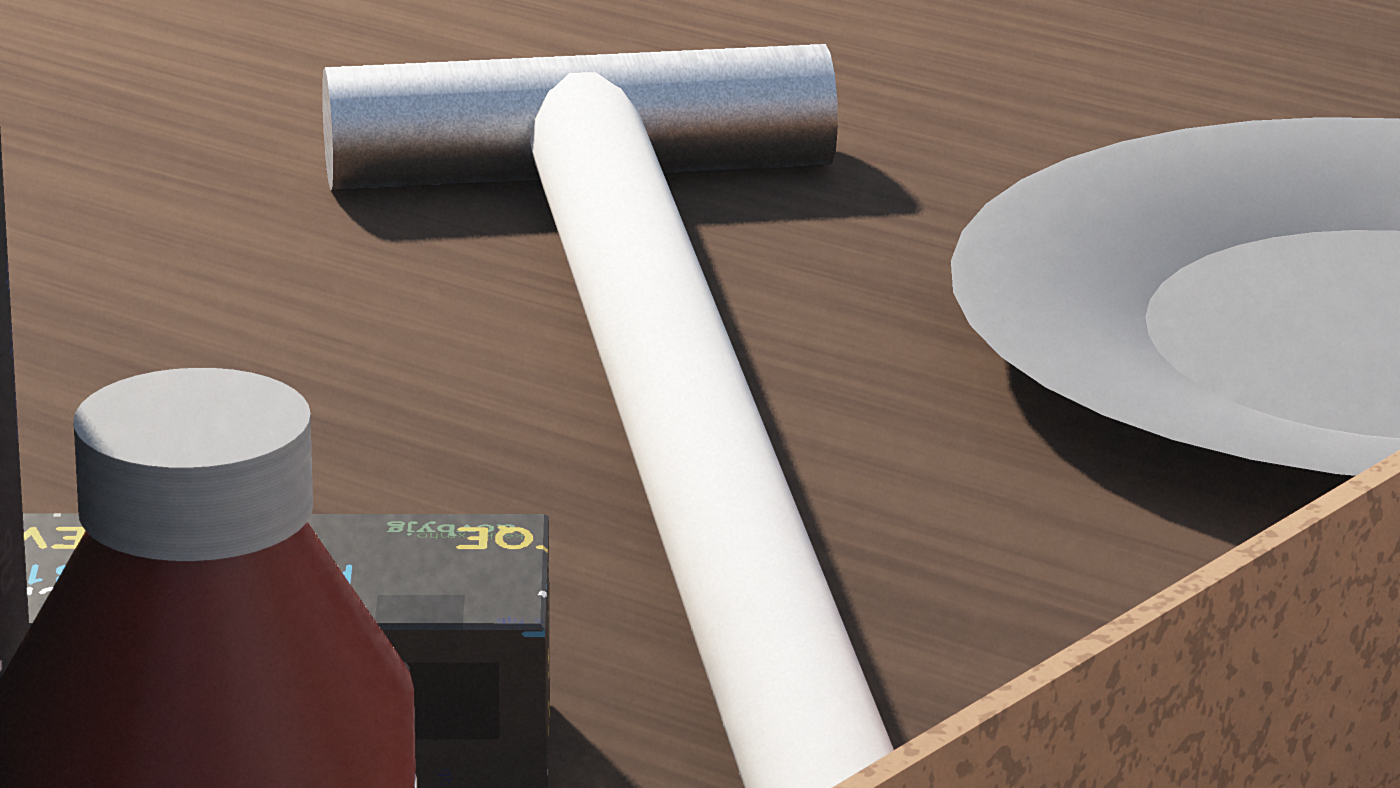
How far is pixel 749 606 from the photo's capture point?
0.776m

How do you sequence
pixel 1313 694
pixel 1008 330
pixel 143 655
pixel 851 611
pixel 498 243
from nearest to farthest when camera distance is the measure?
pixel 143 655
pixel 1313 694
pixel 851 611
pixel 1008 330
pixel 498 243

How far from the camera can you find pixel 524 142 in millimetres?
996

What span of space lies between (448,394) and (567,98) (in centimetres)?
10.4

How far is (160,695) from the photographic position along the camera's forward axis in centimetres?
58.1

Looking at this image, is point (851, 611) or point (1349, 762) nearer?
point (1349, 762)

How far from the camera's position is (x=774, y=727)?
0.741 m

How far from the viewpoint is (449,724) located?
750 mm

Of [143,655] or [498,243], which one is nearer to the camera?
[143,655]

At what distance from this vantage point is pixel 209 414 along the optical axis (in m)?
0.588

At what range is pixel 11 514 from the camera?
623 mm

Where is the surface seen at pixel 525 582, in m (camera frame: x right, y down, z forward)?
(-0.029, 0.031, 0.756)

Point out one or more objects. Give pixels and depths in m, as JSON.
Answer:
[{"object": "hammer", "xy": [659, 335], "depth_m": 0.875}]

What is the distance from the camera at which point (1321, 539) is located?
2.280 ft

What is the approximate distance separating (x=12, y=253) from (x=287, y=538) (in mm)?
397

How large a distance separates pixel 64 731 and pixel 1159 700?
0.170 metres

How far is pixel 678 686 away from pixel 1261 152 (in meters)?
0.255

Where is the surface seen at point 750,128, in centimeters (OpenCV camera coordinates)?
(1.1, -5.8, 100.3)
